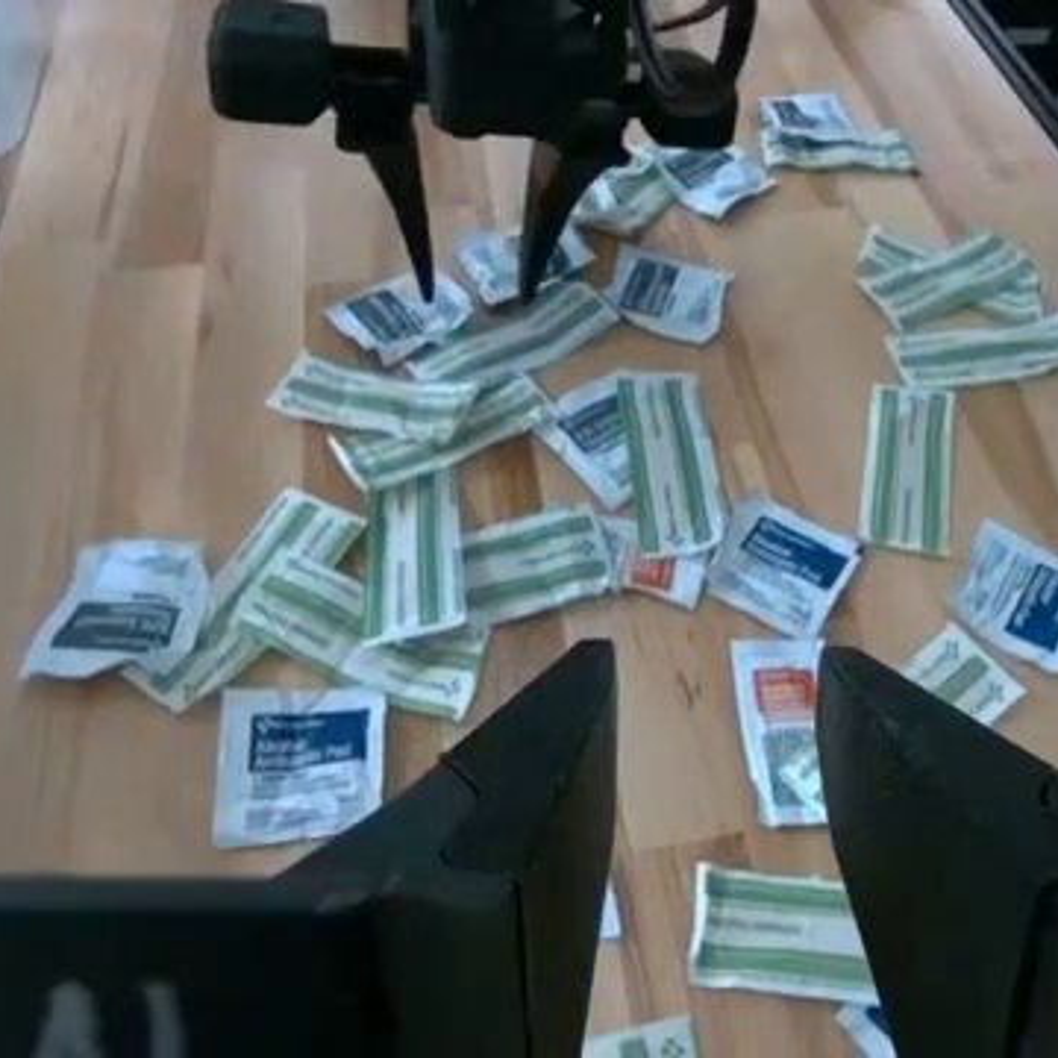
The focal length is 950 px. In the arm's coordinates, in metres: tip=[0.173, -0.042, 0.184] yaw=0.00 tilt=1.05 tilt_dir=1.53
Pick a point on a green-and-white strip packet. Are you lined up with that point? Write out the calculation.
Green-and-white strip packet: at (774, 927)
Where the gripper would land if lowered straight down: (647, 1056)
Offset right in the picture ≈ 0.037 m
Offset up in the picture ≈ 0.034 m
Picture right, in the arm's axes = (cos(yaw), sin(yaw)) = (cos(0.00), sin(0.00)) = (1.000, 0.000)
Picture up, in the arm's axes = (-sin(yaw), cos(yaw)) = (0.000, 1.000)
Move = offset right × picture right + offset up × picture up = 0.037 × (1.000, 0.000) + 0.034 × (0.000, 1.000) = (0.037, 0.034) m
Goal = tip + move = (0.173, -0.042) + (0.037, 0.034) = (0.210, -0.008) m
Distance to move = √(0.037² + 0.034²) = 0.050 m
Lined up (within 0.02 m)? 0.050 ≥ 0.02, so no
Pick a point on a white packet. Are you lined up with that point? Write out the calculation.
White packet: at (298, 736)
Where the gripper would land if lowered straight down: (647, 1056)
Offset right in the picture ≈ -0.109 m
Offset up in the picture ≈ 0.087 m
Picture right, in the arm's axes = (cos(yaw), sin(yaw)) = (cos(0.00), sin(0.00)) = (1.000, 0.000)
Picture up, in the arm's axes = (-sin(yaw), cos(yaw)) = (0.000, 1.000)
Move = offset right × picture right + offset up × picture up = -0.109 × (1.000, 0.000) + 0.087 × (0.000, 1.000) = (-0.109, 0.087) m
Goal = tip + move = (0.173, -0.042) + (-0.109, 0.087) = (0.064, 0.045) m
Distance to move = √((-0.109)² + 0.087²) = 0.139 m
Lined up (within 0.02 m)? 0.139 ≥ 0.02, so no
